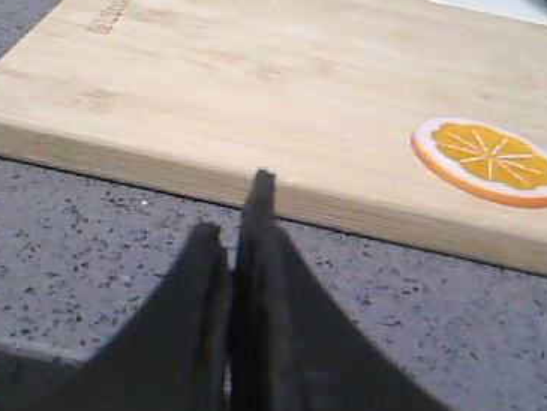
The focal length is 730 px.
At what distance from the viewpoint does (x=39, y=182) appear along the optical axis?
24.6cm

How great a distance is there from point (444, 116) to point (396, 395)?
251 mm

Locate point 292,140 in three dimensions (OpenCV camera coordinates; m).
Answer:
(0.007, -0.024, 0.272)

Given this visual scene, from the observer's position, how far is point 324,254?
24.6cm

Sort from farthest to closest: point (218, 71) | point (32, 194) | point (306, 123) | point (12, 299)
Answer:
point (218, 71), point (306, 123), point (32, 194), point (12, 299)

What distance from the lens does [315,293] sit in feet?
0.33

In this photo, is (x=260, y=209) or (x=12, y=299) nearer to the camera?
(x=260, y=209)

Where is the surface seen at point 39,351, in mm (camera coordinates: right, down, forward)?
(-59, 37, 191)

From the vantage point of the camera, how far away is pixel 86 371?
0.08 metres

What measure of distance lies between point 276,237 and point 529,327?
15.1 centimetres

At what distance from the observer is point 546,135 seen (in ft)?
1.04

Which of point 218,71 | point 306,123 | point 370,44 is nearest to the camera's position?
point 306,123

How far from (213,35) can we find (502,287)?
17.2cm

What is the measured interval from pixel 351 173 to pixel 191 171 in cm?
5.7

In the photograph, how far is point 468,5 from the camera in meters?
0.51

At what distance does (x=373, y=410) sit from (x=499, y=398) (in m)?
0.15

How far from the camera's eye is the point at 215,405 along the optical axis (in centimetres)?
8.3

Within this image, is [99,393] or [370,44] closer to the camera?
[99,393]

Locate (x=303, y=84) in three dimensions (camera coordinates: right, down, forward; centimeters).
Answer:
(1.3, -5.2, 31.3)

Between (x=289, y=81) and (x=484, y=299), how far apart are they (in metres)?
0.12

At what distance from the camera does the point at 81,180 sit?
252 mm

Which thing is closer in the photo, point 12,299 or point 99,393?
point 99,393

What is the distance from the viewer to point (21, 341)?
192mm
